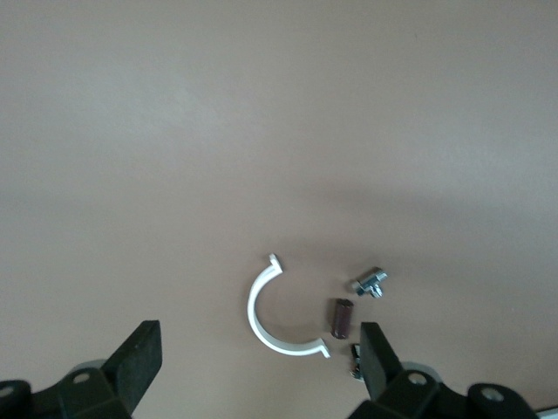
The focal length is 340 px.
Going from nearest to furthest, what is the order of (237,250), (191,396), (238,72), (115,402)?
(115,402) < (238,72) < (237,250) < (191,396)

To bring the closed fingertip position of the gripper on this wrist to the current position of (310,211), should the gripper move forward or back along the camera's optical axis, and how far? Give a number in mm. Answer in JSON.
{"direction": "forward", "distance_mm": 387}

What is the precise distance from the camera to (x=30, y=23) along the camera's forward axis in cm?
49.3

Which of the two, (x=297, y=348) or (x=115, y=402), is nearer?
(x=115, y=402)

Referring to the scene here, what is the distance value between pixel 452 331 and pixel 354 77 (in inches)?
18.28

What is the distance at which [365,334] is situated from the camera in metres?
0.14

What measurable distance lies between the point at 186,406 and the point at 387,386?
0.62 metres

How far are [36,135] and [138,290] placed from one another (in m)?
0.29

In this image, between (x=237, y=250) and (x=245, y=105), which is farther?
(x=237, y=250)

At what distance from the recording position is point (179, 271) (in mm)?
566

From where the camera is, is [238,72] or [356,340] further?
[356,340]

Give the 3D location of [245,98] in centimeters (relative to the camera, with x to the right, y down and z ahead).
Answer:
(-5.6, -17.6, 51.7)

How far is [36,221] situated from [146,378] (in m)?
0.54

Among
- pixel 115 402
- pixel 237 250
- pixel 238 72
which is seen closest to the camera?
pixel 115 402

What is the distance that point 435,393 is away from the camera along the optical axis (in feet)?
0.33

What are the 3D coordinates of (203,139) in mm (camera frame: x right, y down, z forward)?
(-122, -115, 527)

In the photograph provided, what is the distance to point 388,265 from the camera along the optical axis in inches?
22.42

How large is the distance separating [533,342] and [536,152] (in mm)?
337

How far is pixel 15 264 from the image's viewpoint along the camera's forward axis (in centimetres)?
56.0

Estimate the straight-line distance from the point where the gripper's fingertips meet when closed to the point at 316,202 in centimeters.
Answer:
39.8

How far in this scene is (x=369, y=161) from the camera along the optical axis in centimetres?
53.7

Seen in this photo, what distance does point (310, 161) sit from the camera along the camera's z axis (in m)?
0.54

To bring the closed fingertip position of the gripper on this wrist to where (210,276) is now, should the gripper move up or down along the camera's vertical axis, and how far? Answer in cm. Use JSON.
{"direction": "down", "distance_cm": 4.4}

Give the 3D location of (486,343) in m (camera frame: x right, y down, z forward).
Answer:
(0.367, 0.233, 0.599)

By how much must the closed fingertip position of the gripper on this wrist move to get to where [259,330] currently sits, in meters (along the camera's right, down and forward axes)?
(-0.027, 0.134, 0.402)

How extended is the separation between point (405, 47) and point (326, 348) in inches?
19.72

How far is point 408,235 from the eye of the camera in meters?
0.56
